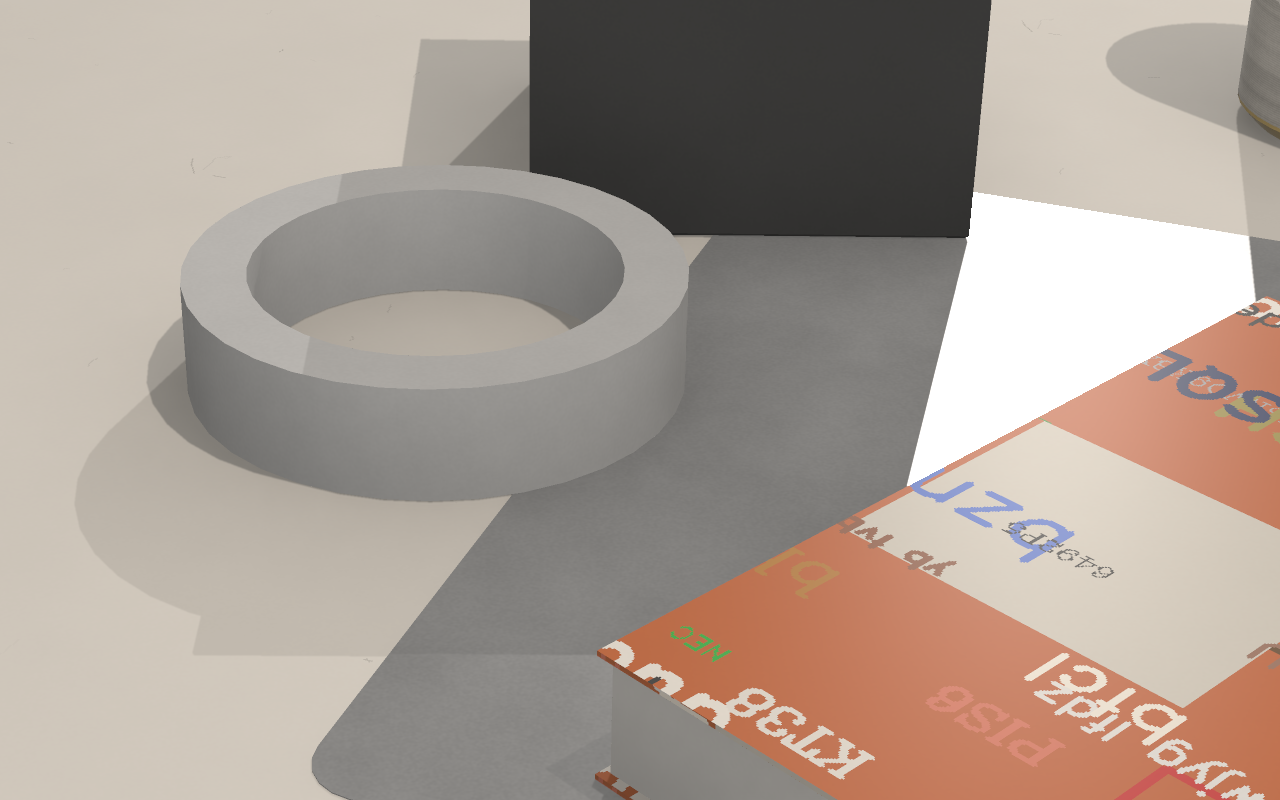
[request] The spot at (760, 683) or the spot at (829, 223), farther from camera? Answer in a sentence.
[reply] The spot at (829, 223) sits farther back.
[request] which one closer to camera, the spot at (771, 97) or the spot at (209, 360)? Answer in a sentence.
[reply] It looks like the spot at (209, 360) is nearer.
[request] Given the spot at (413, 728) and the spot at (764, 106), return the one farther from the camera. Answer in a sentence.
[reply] The spot at (764, 106) is farther.
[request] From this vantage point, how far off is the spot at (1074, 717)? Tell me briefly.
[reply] Estimated at 37.4 centimetres.
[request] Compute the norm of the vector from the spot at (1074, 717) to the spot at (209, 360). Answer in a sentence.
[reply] The distance is about 19.1 centimetres.
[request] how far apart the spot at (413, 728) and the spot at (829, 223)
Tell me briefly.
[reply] Best guess: 20.7 centimetres.
